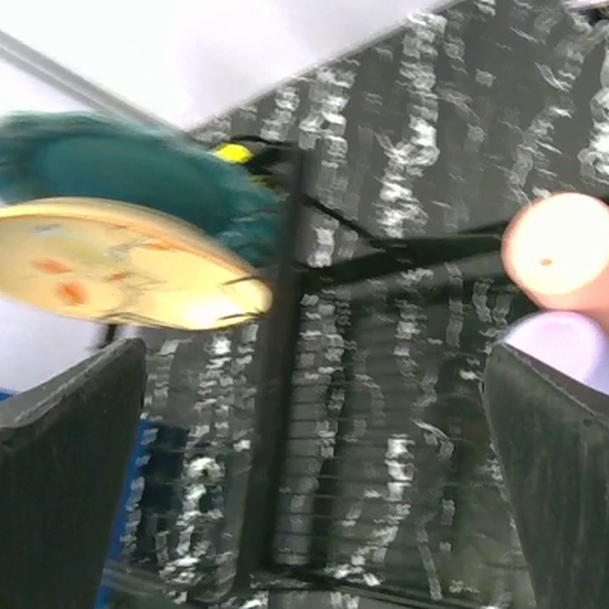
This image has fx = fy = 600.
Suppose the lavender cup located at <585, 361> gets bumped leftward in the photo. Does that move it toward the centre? Yes
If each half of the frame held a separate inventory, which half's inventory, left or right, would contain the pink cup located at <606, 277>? Right
